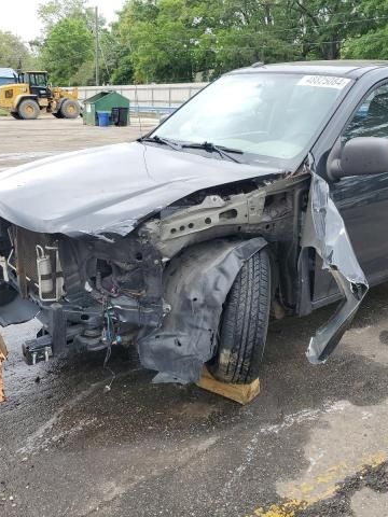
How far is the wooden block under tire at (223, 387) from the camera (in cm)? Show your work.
Edge pixels: (197, 380), (259, 392)
Real size ≈ 36.3 cm
Apparent size = √((259 − 197)² + (392 − 380)²) = 63 px
Focal length ≈ 590 px
Distance from the camera = focal length × real size / apparent size = 590 × 36.3 / 63 = 340.0 cm
